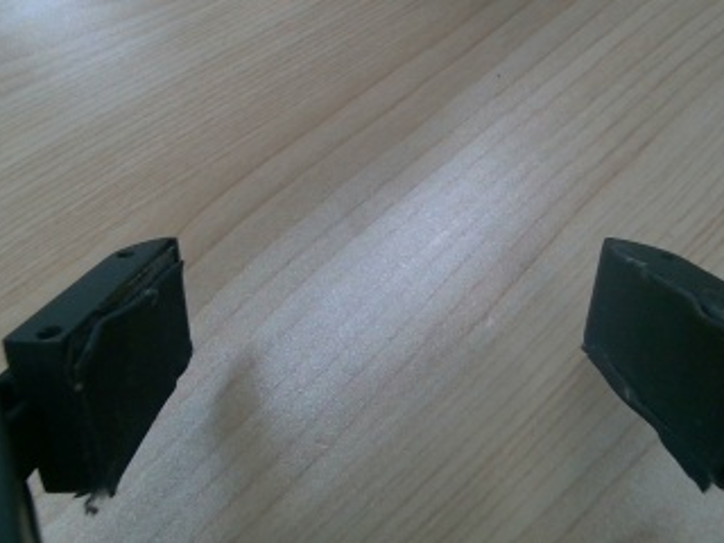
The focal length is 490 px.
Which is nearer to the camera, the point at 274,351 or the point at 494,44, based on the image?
the point at 274,351

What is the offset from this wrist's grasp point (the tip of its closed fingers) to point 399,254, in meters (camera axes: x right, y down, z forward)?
(0.001, -0.006, 0.018)

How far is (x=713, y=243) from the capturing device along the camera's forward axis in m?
0.13

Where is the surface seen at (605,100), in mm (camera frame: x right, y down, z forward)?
(76, -53, 153)

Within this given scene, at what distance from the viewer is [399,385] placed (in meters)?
0.11

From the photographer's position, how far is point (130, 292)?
8.1 centimetres

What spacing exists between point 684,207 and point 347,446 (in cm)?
11.1

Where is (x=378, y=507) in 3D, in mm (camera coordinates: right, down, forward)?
(3, 50, 102)

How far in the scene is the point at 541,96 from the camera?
6.07 inches

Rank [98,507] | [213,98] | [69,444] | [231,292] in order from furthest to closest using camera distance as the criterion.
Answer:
[213,98] > [231,292] > [98,507] > [69,444]

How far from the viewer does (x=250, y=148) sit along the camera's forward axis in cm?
14.8

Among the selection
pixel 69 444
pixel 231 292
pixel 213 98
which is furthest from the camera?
pixel 213 98

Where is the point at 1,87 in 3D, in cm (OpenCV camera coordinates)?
(-12.2, -6.2, 16.3)

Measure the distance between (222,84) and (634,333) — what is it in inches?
5.52

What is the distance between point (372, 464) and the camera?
10.6 cm

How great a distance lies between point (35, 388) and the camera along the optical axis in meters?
0.07

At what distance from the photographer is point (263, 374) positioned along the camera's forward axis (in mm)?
116

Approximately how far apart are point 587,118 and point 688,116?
31mm

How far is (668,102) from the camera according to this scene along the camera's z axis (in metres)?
0.15

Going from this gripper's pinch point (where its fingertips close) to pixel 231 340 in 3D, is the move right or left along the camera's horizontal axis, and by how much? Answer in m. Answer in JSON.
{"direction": "left", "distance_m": 0.041}

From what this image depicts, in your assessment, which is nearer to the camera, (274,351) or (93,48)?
(274,351)

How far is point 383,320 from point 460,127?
67mm

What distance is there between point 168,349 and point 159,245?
20 mm

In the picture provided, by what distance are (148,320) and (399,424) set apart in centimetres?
5.8

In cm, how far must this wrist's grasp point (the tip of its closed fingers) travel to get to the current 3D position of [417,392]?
2.6

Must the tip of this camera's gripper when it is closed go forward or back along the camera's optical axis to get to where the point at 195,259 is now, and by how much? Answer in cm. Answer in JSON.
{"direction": "forward", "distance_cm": 1.9}

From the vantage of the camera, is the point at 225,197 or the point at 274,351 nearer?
the point at 274,351
